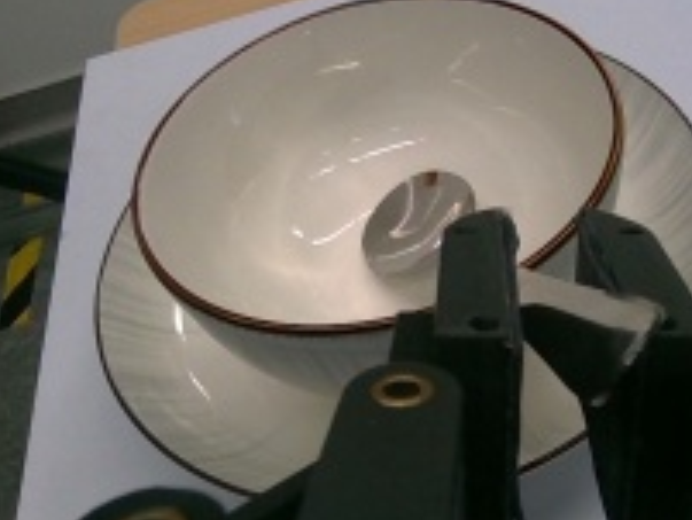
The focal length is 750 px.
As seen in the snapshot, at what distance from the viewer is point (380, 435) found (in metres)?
0.066

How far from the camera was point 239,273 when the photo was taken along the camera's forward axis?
0.660 ft

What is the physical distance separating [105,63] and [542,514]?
29.7cm

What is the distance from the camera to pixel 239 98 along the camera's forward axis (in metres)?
0.210

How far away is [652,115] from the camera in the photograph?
0.707 ft

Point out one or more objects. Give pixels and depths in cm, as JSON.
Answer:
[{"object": "brown-rimmed bowl", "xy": [373, 177], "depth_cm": 21.9}, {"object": "plate", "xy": [163, 377], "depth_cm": 20.8}]

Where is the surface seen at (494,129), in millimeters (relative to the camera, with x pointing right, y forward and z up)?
(42, 204, 37)

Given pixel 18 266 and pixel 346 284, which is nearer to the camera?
pixel 346 284

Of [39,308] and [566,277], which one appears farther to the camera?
[39,308]

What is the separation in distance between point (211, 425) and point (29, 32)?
130.5 cm

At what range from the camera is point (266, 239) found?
212 mm

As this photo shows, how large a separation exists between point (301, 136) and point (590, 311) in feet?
0.474

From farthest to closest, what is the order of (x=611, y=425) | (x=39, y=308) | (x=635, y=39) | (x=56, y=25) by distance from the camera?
1. (x=56, y=25)
2. (x=39, y=308)
3. (x=635, y=39)
4. (x=611, y=425)

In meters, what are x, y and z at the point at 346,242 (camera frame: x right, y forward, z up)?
(0.001, 0.218, 0.005)

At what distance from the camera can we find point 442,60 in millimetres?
206

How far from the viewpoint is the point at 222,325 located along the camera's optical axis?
0.159 m

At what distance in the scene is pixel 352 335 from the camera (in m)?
0.139

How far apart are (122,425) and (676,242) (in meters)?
0.166
